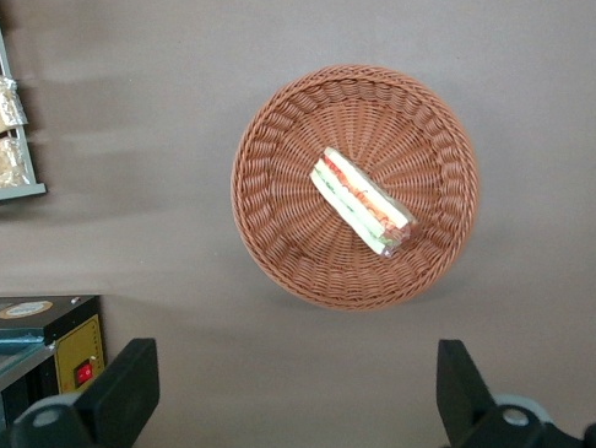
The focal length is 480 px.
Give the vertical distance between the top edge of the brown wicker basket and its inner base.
4.6 cm.

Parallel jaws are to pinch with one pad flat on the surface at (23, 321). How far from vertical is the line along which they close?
87 deg.

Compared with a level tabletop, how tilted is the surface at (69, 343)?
89 deg.

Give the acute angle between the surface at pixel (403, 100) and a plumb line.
28 deg.

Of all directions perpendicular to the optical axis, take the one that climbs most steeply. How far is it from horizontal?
13 deg.

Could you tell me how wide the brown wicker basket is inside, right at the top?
27.6 cm.

